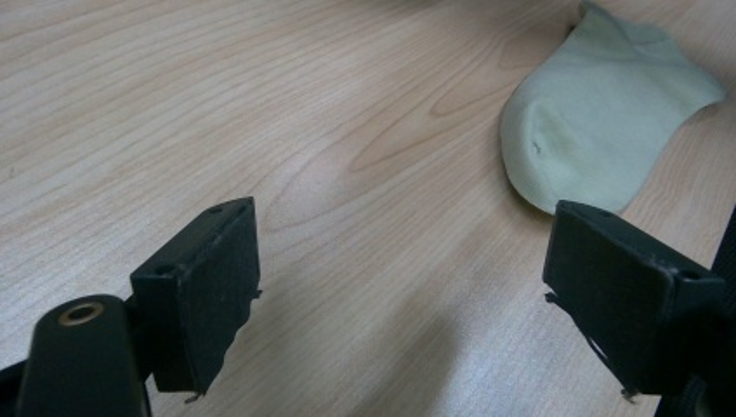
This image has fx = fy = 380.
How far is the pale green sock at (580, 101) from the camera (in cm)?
18.2
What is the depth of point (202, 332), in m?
0.067
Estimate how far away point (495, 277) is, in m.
0.130
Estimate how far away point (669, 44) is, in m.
0.235
